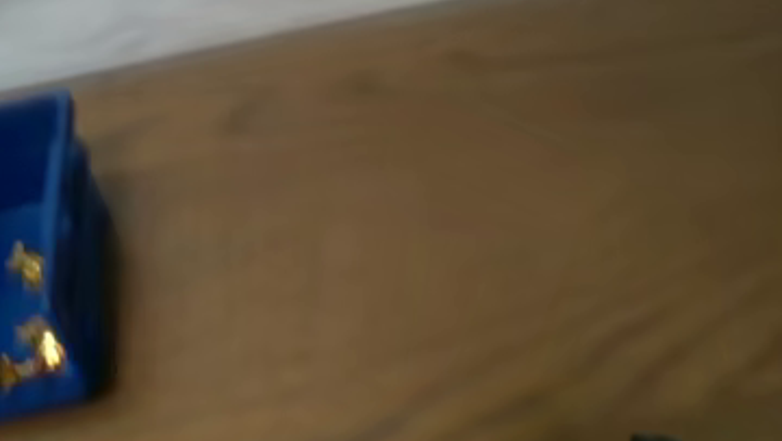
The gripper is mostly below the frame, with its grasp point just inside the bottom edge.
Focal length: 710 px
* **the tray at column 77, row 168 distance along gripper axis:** 11 inches
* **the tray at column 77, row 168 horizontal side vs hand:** left
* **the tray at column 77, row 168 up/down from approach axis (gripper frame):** 4 inches down
